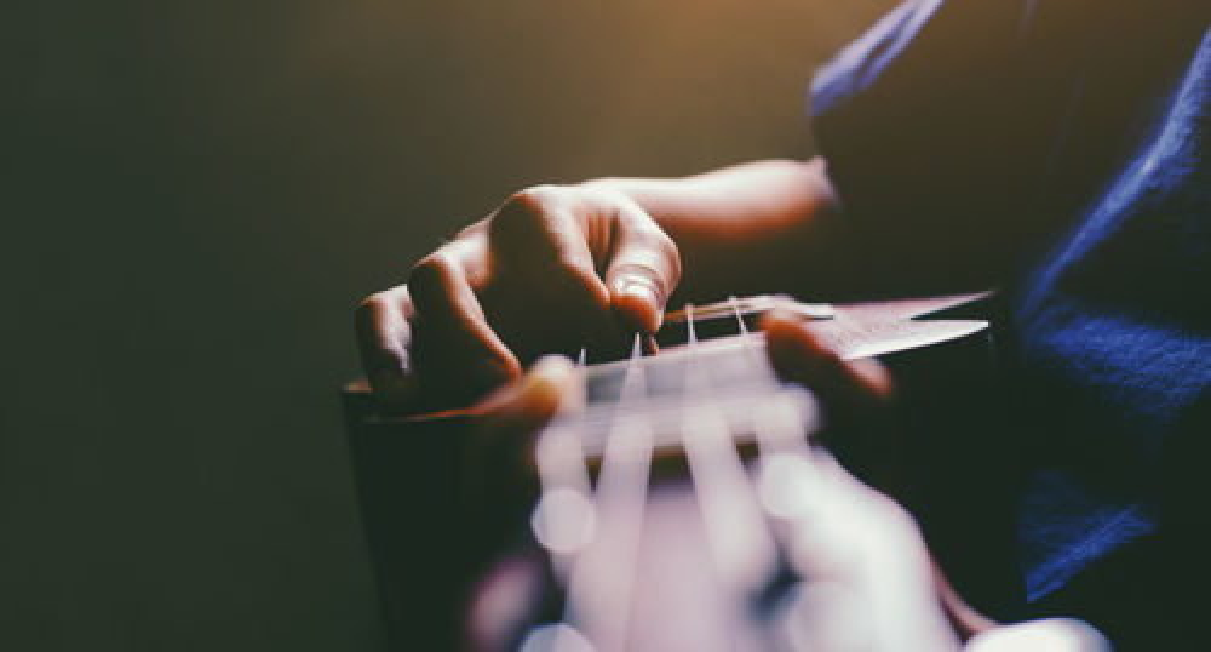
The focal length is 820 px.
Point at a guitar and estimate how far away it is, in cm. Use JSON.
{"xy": [701, 498], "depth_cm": 27.1}
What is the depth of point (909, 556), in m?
0.279
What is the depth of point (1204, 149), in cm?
40.7
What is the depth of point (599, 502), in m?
0.273
